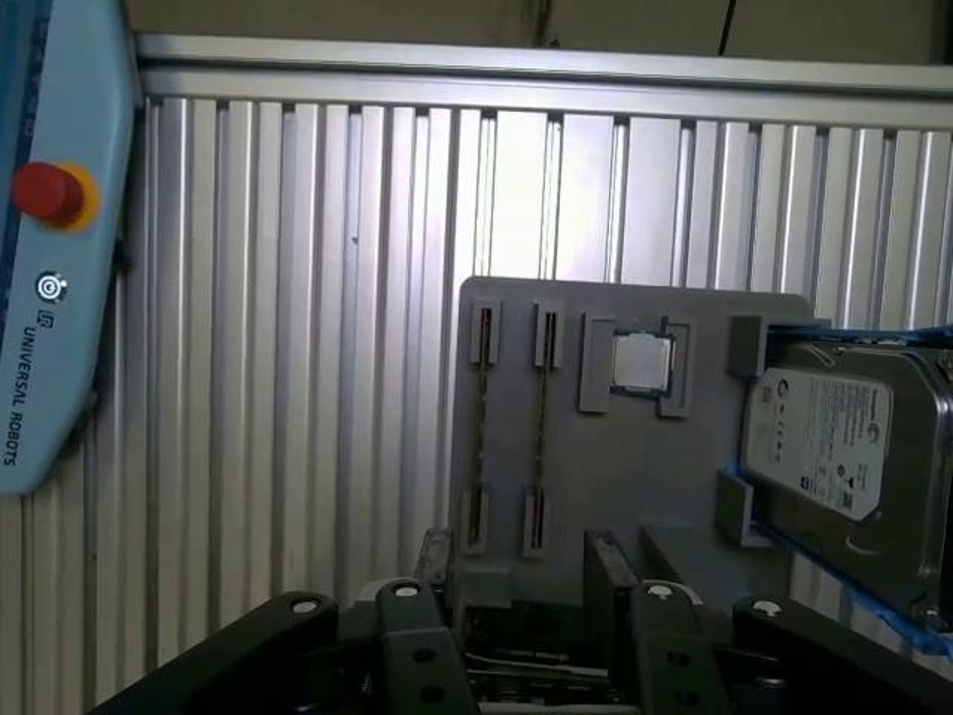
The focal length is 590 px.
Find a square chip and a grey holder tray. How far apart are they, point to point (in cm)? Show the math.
Square chip: pixel (645, 361), depth ≈ 33.7 cm
Grey holder tray: pixel (626, 477), depth ≈ 35.1 cm
Offset in the image plane ≈ 7.0 cm
Depth offset = 35.1 - 33.7 = 1.4 cm
Total distance = √(offset in the image plane² + depth offset²) = √(7.0² + 1.4²) = 7.1 cm
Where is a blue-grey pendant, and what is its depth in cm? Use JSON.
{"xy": [52, 298], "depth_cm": 31.9}
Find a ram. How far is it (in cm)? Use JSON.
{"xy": [542, 432], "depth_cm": 34.7}
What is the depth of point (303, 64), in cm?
34.5
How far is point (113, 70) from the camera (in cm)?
31.0
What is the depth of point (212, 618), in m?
0.367
